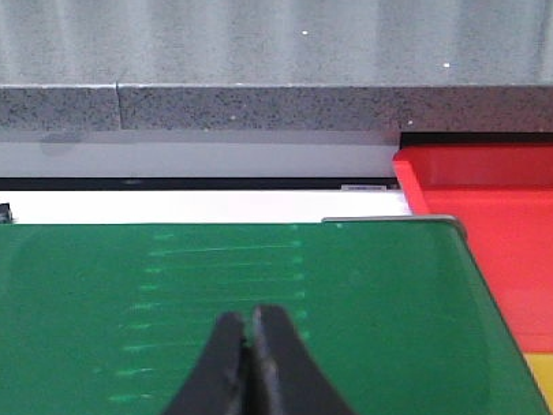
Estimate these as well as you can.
### Which would the camera see as farther away: the surface at (264, 313) or the surface at (159, 93)?
the surface at (159, 93)

### need distance the surface at (191, 381) to the surface at (264, 313)
0.027 metres

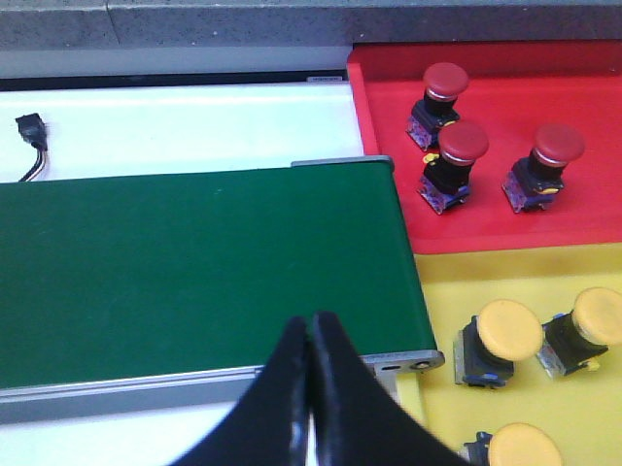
### Which would the camera see as farther away: the green belt seen at (195, 266) or the yellow tray seen at (447, 291)?
the yellow tray

### need distance the red tray seen at (506, 209) to the yellow tray seen at (447, 291)
0.103 metres

